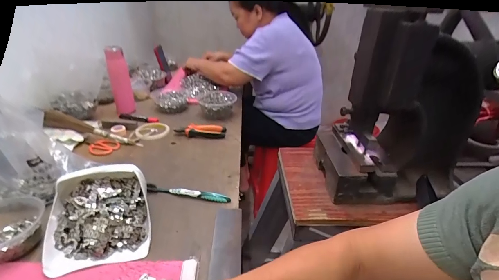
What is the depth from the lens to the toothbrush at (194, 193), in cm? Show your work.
Opposite edges: (147, 187), (231, 199)
True size across the line of sight ≈ 17.8 cm
Size in pixels = √((231 - 147)² + (199 - 187)²) = 85 px
Focal length ≈ 270 px
Depth = focal length × true size / size in pixels = 270 × 17.8 / 85 = 56.5 cm
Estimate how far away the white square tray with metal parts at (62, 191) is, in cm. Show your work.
Opposite edges: (95, 166), (95, 266)
True size across the line of sight ≈ 17.4 cm
Size in pixels = 266 - 166 = 100 px
Depth = focal length × true size / size in pixels = 270 × 17.4 / 100 = 47.0 cm
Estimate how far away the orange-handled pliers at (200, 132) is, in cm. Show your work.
Opposite edges: (174, 130), (226, 132)
True size across the line of sight ≈ 15.7 cm
Size in pixels = √((226 - 174)² + (132 - 130)²) = 52 px
Depth = focal length × true size / size in pixels = 270 × 15.7 / 52 = 81.5 cm
